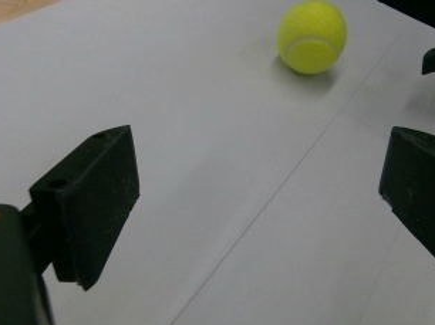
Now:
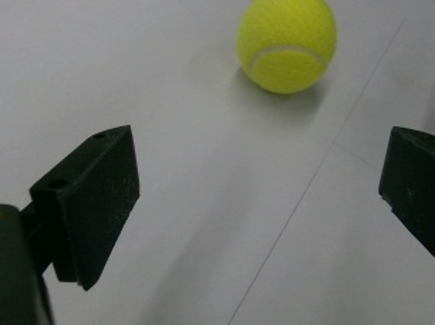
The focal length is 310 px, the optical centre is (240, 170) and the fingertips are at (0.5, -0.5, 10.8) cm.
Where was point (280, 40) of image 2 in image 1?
[308, 33]
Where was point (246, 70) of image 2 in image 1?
[283, 55]
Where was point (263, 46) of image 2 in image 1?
[297, 37]
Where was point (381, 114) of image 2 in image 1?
[377, 96]
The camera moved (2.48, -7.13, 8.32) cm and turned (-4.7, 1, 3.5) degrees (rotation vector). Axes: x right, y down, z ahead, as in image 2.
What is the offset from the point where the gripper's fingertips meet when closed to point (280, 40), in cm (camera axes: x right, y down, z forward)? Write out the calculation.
In image 1: (308, 33)
Lens distortion: small
With the camera's turn undone = (308, 33) rotated by (4.7, -1, -3.5) degrees = (295, -2)
Shift in y = -2 − 40 = -42 px
Pixels from centre = -2 − 170 = -172 px
Depth = (focal length × move down − pixels from centre × move ahead) / shift = (310 × (-7.13) − (-172) × 8.32) / (-42) = (-2210.3 − (-1431.04)) / (-42) = -779.26 / (-42) = 18.6 cm
Right of the camera = (x − centre x) × depth / focal length = (280 − 240) × 18.6 / 310 = 2.4 cm
Down from the camera = (y − centre y) × depth / focal length = (40 − 170) × 18.6 / 310 = -7.8 cm
Offset = (right, down, depth) − fingertips = (2.4, -7.8, 18.6) − (0.5, -0.5, 10.8) = (1.9, -7.3, 7.8) cm
Would the fingertips close on that exact spot? no
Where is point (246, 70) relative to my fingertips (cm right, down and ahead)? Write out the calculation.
In image 1: (283, 55)
Lens distortion: small
With the camera's turn undone = (283, 55) rotated by (4.7, -1, -3.5) degrees = (271, 23)
Shift in y = 23 − 70 = -47 px
Pixels from centre = 23 − 170 = -147 px
Depth = (focal length × move down − pixels from centre × move ahead) / shift = (310 × (-7.13) − (-147) × 8.32) / (-47) = (-2210.3 − (-1223.04)) / (-47) = -987.26 / (-47) = 21.0 cm
Right of the camera = (x − centre x) × depth / focal length = (246 − 240) × 21.0 / 310 = 0.4 cm
Down from the camera = (y − centre y) × depth / focal length = (70 − 170) × 21.0 / 310 = -6.8 cm
Offset = (right, down, depth) − fingertips = (0.4, -6.8, 21.0) − (0.5, -0.5, 10.8) = (-0.1, -6.3, 10.2) cm
Would the fingertips close on that exact spot? no
